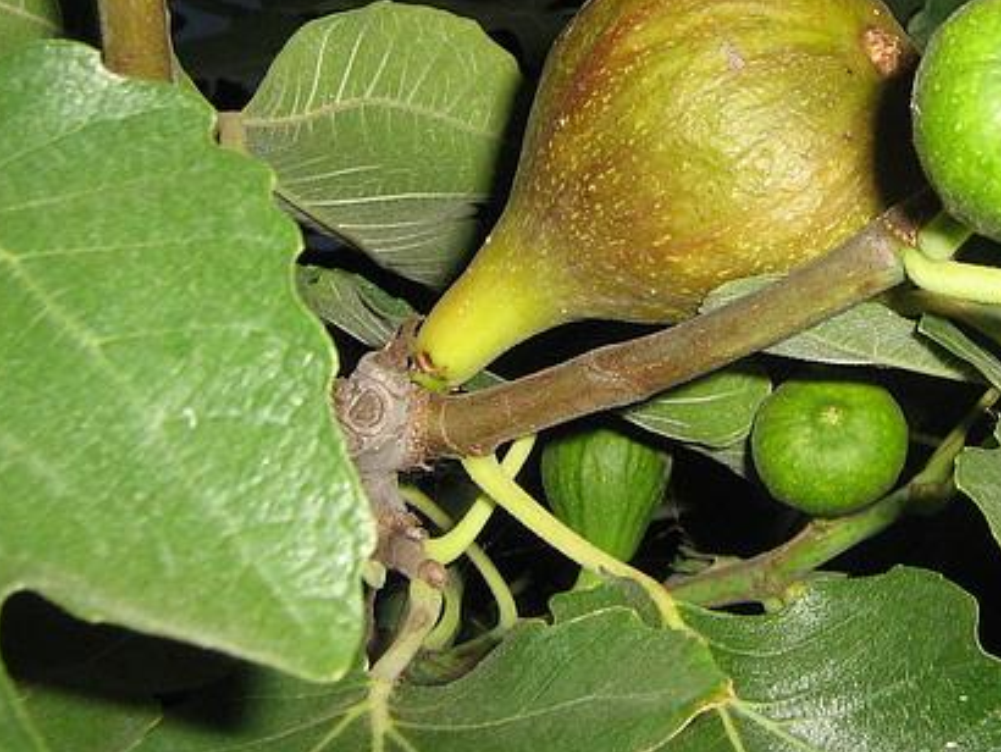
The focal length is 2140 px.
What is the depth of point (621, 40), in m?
0.264
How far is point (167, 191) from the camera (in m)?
0.205
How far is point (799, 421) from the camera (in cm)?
31.5
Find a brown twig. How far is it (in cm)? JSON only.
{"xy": [677, 345], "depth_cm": 24.6}
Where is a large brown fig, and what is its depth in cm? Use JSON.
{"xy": [684, 147], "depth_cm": 26.0}
